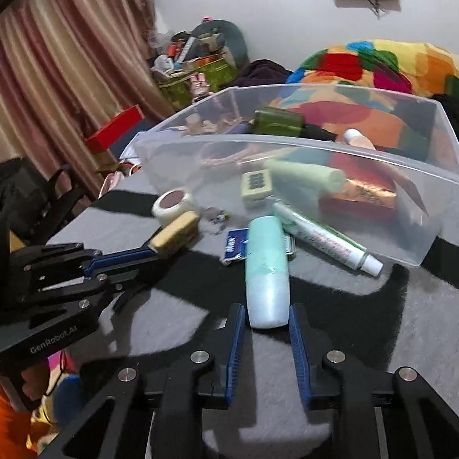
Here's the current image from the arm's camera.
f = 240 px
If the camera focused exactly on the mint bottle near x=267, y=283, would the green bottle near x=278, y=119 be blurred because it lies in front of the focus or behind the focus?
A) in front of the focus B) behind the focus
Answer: B)
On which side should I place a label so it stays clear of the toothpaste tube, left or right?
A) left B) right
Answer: A)
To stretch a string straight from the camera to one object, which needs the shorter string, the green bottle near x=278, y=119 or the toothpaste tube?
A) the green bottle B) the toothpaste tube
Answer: B)
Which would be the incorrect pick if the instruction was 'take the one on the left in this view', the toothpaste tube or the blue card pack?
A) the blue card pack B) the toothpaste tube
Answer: B)
